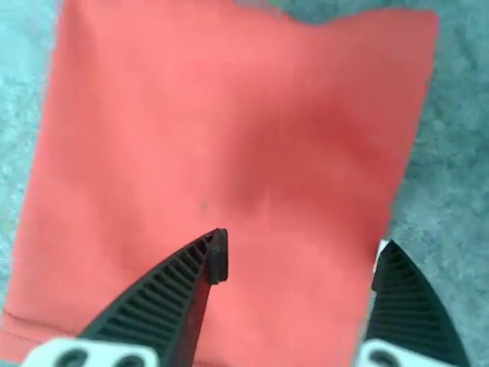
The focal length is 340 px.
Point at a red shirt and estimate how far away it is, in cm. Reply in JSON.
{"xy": [230, 138], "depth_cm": 14.6}
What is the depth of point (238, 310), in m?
0.154
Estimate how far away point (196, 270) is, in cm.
10.9
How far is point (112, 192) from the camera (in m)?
0.161
